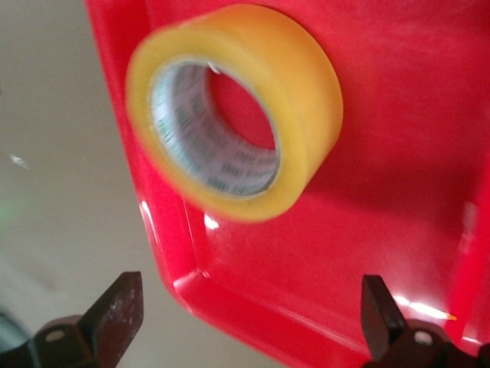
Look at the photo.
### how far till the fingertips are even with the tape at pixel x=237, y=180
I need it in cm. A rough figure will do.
7 centimeters

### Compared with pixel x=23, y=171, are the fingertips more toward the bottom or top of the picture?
bottom

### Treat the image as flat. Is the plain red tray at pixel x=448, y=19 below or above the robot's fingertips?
above

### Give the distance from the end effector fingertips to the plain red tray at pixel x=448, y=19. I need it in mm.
144 millimeters

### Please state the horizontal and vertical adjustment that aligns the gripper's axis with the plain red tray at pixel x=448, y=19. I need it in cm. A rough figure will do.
9 centimeters to the right and 12 centimeters up

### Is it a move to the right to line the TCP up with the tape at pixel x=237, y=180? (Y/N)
N

